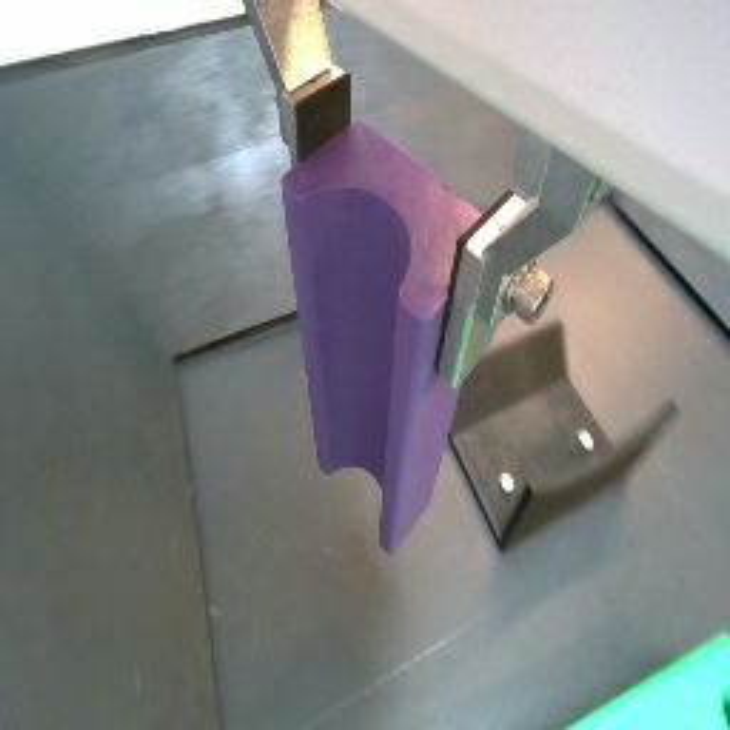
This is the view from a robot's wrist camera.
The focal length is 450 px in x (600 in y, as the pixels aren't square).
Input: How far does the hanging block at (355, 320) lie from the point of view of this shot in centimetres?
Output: 18.1 cm
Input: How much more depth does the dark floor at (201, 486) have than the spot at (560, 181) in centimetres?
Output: 26.0 cm
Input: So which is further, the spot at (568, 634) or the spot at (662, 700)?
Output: the spot at (568, 634)
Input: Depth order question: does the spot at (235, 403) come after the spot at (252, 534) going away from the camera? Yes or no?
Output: yes
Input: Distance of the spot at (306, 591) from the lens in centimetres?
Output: 31.4 cm
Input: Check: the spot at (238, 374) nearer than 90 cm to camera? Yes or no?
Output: yes
